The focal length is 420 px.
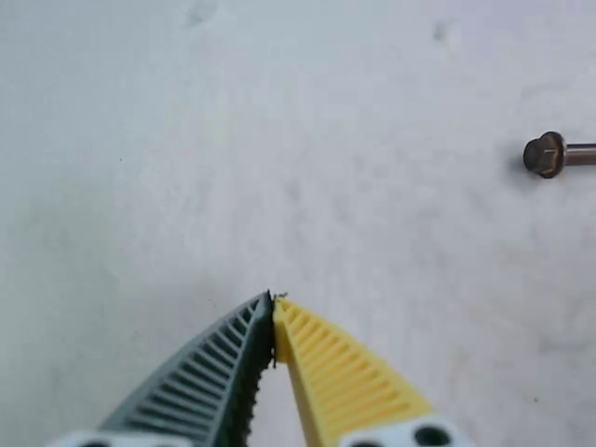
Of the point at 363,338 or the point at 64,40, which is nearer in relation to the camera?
the point at 363,338

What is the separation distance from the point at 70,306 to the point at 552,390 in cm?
19.4

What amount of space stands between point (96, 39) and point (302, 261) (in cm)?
18.1

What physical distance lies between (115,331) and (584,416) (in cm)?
18.1

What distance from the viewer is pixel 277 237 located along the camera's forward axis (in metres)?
0.182

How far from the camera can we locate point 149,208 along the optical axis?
19.3 centimetres

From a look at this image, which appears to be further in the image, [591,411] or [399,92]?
[399,92]

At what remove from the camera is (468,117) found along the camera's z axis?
203 mm

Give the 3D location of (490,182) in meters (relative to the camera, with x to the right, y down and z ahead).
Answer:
(0.085, -0.020, 0.188)

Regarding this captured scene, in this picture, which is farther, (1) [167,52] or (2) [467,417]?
(1) [167,52]

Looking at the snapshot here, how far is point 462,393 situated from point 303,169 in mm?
112

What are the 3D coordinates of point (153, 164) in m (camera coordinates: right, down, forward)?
(-0.070, -0.030, 0.202)

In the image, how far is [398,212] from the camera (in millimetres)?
185

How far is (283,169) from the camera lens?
0.198 m

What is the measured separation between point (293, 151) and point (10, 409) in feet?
0.527

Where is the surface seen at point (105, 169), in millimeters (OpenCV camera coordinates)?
(-94, -27, 204)

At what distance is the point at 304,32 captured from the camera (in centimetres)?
23.2

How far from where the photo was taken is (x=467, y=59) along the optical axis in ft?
0.712

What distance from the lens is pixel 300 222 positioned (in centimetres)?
18.4

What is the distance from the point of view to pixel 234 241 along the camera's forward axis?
7.16 inches

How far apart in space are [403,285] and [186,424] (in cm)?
11.1
